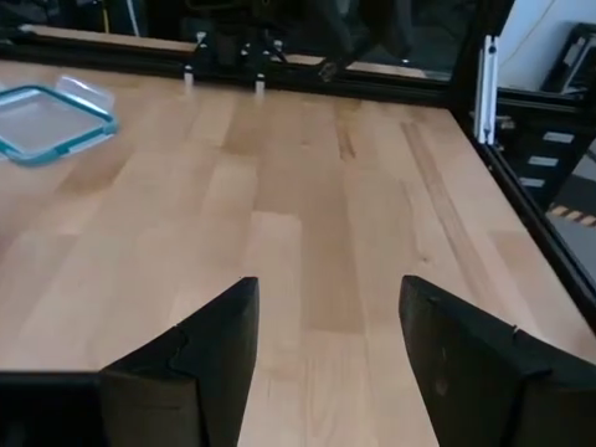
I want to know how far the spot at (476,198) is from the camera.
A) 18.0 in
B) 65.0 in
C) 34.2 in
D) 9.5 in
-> A)
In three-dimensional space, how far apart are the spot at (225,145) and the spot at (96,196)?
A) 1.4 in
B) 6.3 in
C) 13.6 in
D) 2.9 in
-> B)
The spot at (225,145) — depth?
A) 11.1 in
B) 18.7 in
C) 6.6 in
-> B)
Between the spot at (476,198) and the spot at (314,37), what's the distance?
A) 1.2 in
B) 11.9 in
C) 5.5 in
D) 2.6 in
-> B)
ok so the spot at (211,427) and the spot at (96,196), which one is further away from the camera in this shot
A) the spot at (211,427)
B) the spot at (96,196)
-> B)
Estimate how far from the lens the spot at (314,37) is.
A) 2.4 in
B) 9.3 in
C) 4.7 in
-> B)
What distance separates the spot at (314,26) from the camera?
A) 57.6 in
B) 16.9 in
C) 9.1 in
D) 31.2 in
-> C)
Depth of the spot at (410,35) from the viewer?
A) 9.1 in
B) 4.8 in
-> A)
